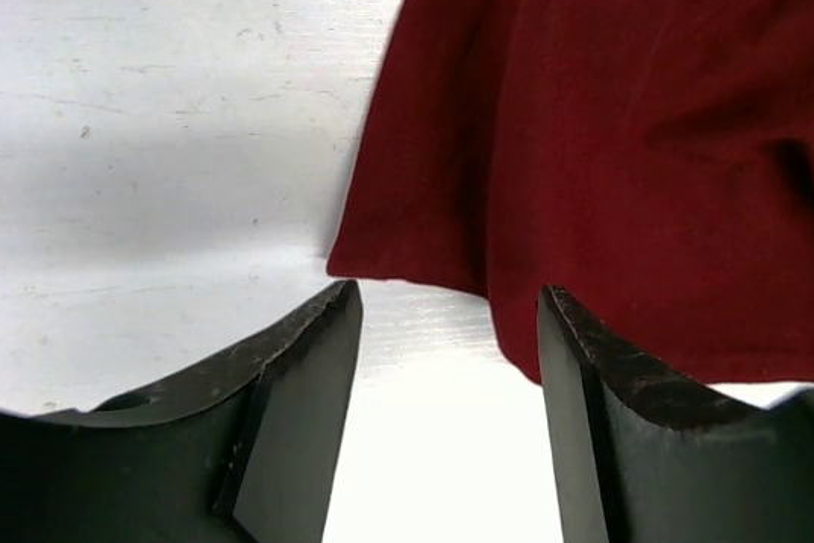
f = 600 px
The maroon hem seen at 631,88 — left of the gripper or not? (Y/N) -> N
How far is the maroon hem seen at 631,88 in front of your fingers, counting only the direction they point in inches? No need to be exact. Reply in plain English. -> The approach depth from the fingertips to the maroon hem seen at 631,88 is about 2 inches.
